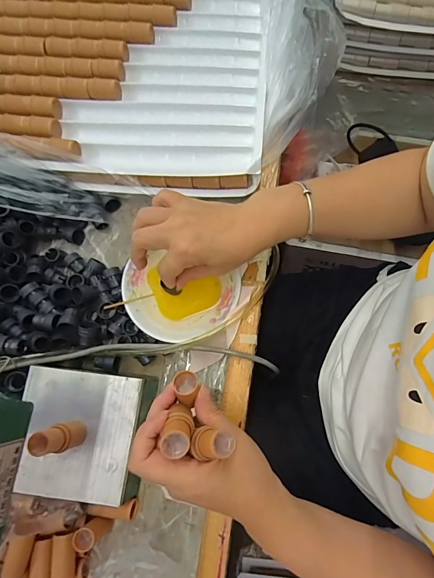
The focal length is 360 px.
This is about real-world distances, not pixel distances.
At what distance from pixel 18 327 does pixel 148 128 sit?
0.282 m

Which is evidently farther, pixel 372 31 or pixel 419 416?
pixel 372 31

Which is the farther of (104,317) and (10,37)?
(10,37)

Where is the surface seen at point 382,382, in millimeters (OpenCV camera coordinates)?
(148, 83, 299)

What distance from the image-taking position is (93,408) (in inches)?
15.14

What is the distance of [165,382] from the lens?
0.428m

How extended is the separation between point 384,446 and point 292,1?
1.738ft

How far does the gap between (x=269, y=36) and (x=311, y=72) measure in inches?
2.70

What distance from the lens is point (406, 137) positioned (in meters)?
0.841

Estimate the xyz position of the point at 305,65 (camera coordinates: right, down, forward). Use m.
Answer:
(0.115, -0.277, 0.442)

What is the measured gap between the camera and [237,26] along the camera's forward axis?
496mm

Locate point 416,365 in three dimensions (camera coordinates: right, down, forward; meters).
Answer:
(0.140, 0.054, 0.233)

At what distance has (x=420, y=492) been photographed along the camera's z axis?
0.203 metres

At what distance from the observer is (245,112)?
457mm

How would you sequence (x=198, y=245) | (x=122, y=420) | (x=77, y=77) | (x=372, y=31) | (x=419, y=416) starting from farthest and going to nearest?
(x=372, y=31), (x=77, y=77), (x=122, y=420), (x=198, y=245), (x=419, y=416)

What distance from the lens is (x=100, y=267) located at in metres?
0.454

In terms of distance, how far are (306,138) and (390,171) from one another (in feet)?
1.135

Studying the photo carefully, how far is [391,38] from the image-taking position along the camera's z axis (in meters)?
0.626

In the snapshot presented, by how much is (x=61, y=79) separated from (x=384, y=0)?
0.544 m

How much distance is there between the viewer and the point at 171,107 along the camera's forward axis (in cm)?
47.4

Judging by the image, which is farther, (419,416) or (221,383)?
(221,383)

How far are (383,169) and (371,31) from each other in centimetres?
44.8

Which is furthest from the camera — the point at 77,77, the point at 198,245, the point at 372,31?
the point at 372,31
